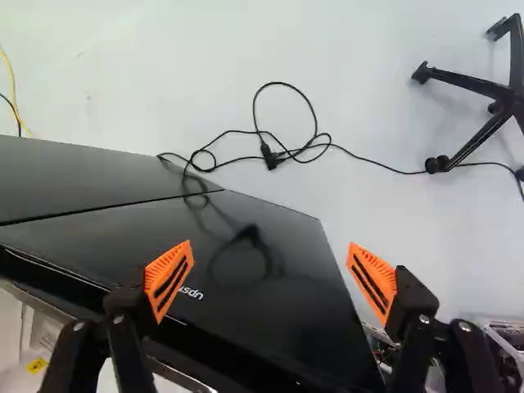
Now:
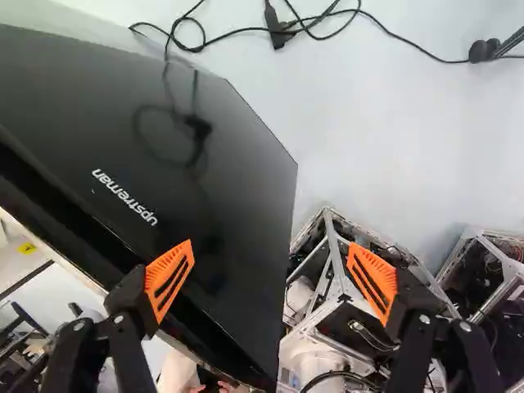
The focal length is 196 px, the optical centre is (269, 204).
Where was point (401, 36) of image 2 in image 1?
[367, 158]
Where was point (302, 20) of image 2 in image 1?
[289, 151]
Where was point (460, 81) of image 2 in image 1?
[423, 186]
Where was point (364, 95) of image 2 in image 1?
[345, 200]
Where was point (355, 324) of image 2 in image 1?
out of view
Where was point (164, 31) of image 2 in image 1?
[184, 158]
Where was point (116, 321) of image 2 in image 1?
on the gripper
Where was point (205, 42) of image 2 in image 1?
[216, 165]
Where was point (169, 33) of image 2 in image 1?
[188, 160]
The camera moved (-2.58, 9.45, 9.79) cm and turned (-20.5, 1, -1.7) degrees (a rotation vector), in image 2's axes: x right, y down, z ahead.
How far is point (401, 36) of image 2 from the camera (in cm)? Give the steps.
Same point in image 1: (367, 158)
Lens distortion: too large to triangulate
Depth ~ 65.2 cm
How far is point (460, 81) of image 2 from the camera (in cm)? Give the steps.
Same point in image 1: (423, 186)
Lens distortion: too large to triangulate
Depth ~ 68.2 cm
